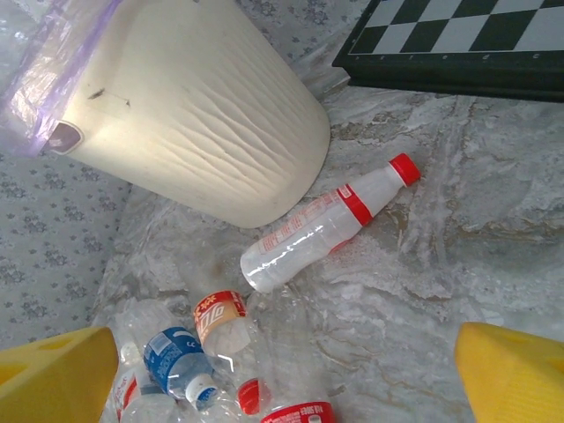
Operator: 0.82 in of clearance, enough for the long white bottle at (333, 218)? Yes or no?
Robot: No
Operator: I'd like the real length of the long white bottle at (333, 218), please. Use inches. Reply in plain English.
Robot: A ruler laid along the long white bottle at (333, 218) would read about 8.0 in.
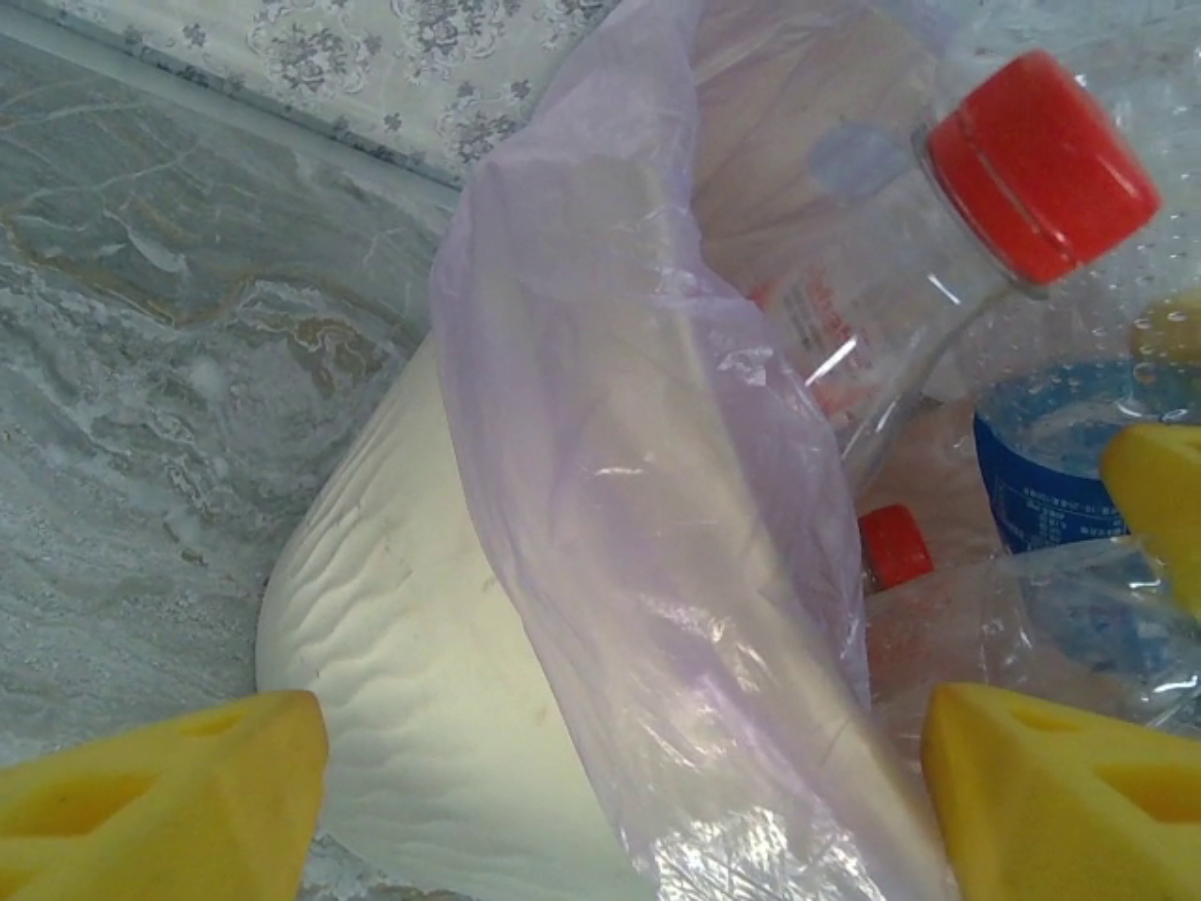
Operator: I'd like the real length of the red cap at (1033, 160), please. Use inches. Reply in plain English.
Robot: A ruler laid along the red cap at (1033, 160) would read about 1.1 in.
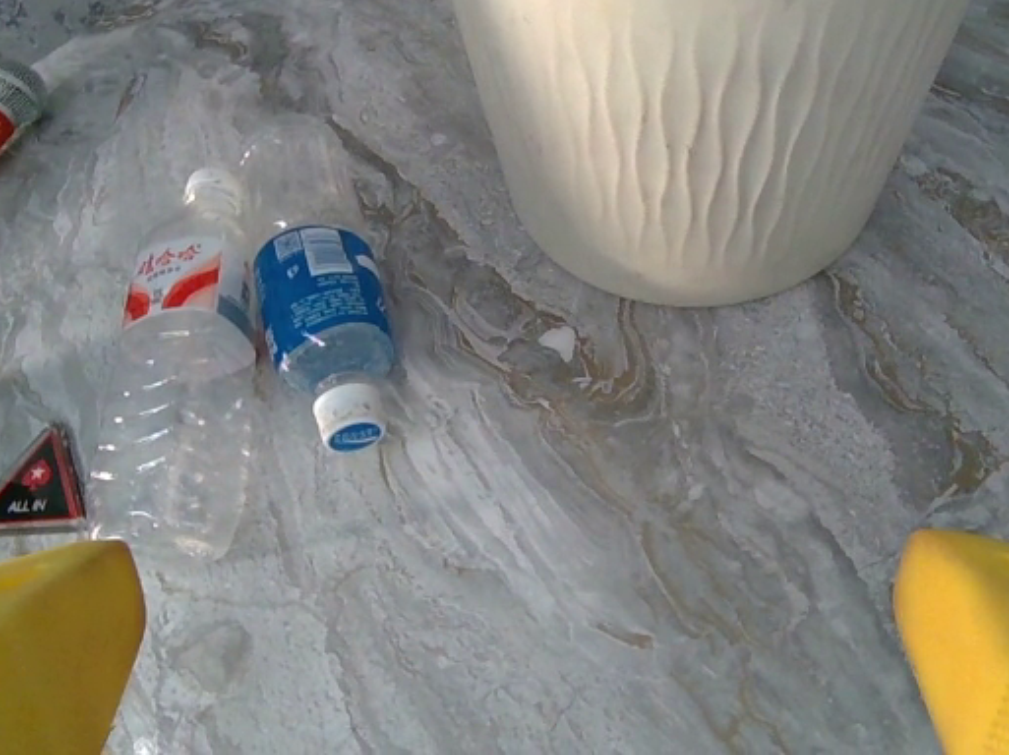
Operator: I'd like the real length of the bottle at (166, 490), please. Use inches. Reply in plain English.
Robot: A ruler laid along the bottle at (166, 490) would read about 8.6 in.
